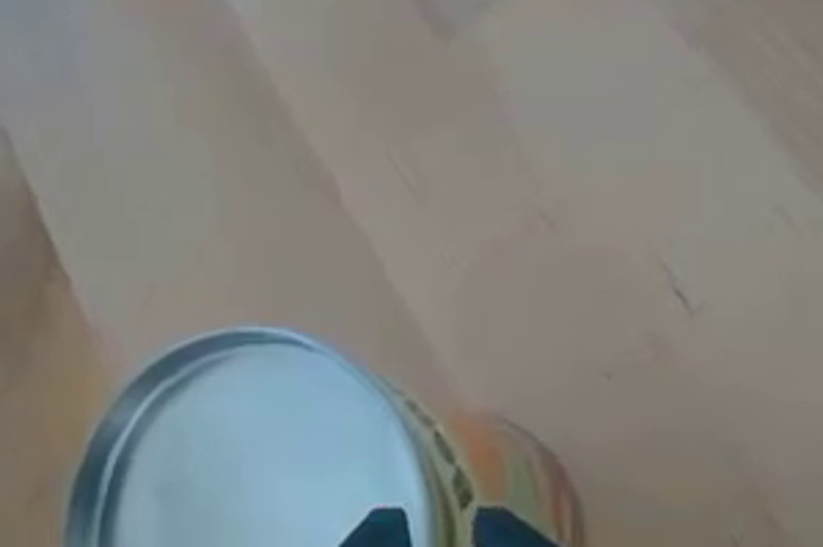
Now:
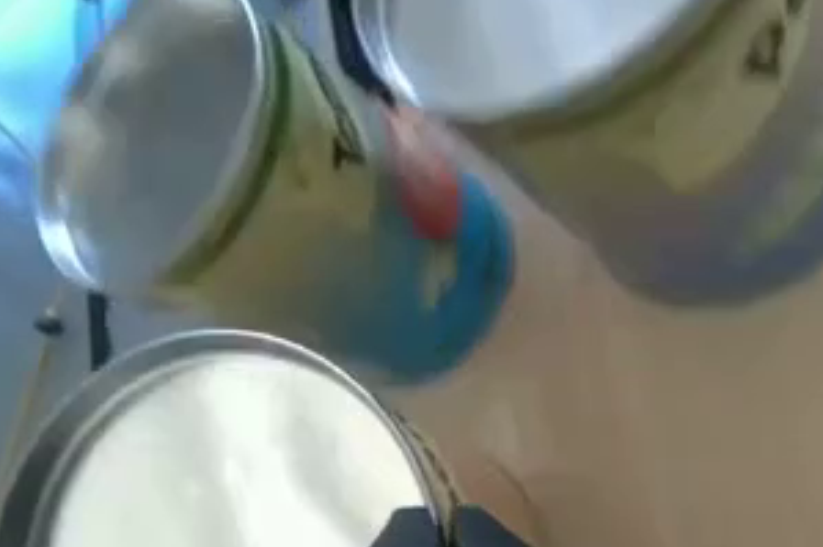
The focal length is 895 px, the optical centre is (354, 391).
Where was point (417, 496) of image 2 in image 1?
moved
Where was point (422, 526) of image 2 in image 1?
on the gripper
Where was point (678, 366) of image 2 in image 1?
out of view
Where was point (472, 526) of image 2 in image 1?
on the gripper
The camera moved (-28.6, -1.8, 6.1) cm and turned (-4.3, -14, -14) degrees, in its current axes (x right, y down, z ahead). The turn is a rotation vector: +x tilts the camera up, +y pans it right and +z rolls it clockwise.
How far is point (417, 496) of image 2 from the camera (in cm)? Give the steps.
Same point in image 1: it moved, so can't triangulate
Depth ≈ 11.5 cm
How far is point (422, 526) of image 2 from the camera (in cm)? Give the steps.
Same point in image 1: it moves with the camera, so can't triangulate
Depth ≈ 9.7 cm
